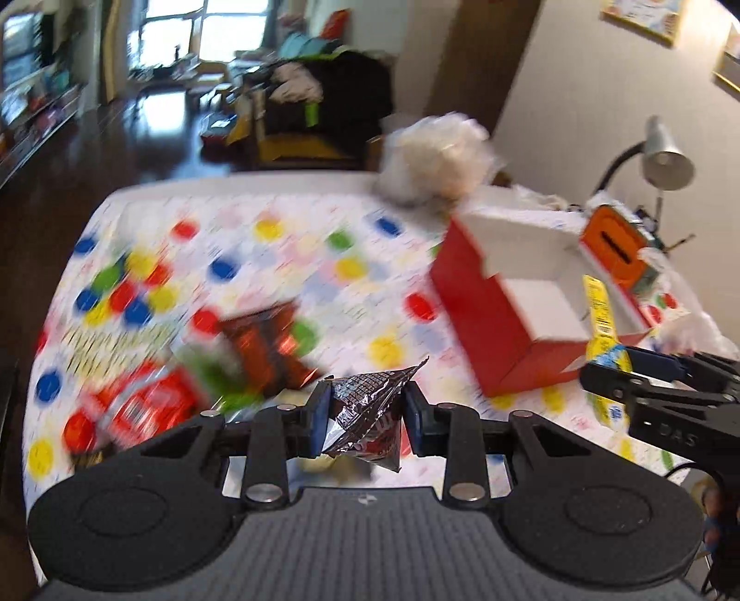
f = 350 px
**How much further away from here is the spot at (219, 117) than the spot at (194, 347)?**
2.171 m

**Would the spot at (123, 142) be more than 1 m from the camera in this shot? Answer yes or no.**
Yes

**Estimate the extra distance from the camera to the spot at (112, 150) compared with the spot at (568, 186).**
1.082 m

**For this image, determine the depth of the spot at (231, 438).**
0.088 m

**From where this photo was taken, how far away is the spot at (479, 146)?**
0.520 m

**Find the distance between the spot at (194, 347) and the spot at (219, 117).**
2.971 m

